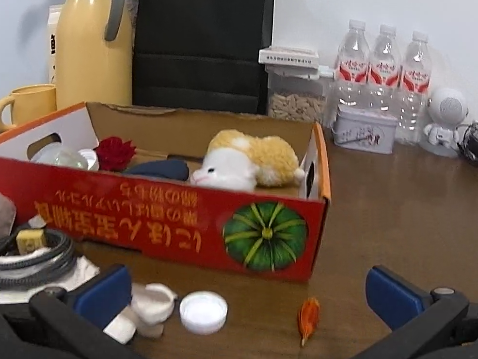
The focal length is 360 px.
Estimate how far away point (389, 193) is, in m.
0.435
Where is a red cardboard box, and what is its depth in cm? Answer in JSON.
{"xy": [172, 216], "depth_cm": 25.3}
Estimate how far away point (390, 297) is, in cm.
11.2
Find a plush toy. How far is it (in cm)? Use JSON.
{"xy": [254, 158], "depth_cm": 38.2}
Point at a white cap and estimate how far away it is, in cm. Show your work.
Pixel: (203, 312)
Edges: (179, 313), (228, 313)
Span in pixels = 228 - 179 = 49 px
Real span: about 3.0 cm
Depth = focal length * real span / span in pixels = 360 * 3.0 / 49 = 22.0 cm
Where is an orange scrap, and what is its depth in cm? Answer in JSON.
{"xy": [308, 318], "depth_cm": 21.4}
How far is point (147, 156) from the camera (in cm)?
47.9
